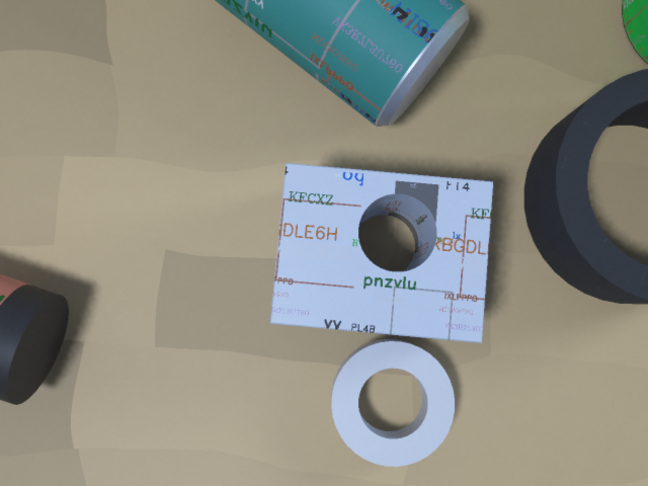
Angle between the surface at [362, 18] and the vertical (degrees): 73
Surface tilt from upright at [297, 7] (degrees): 51
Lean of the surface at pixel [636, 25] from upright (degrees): 0
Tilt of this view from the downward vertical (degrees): 5
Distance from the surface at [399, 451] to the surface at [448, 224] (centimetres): 11
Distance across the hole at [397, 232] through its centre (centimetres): 3
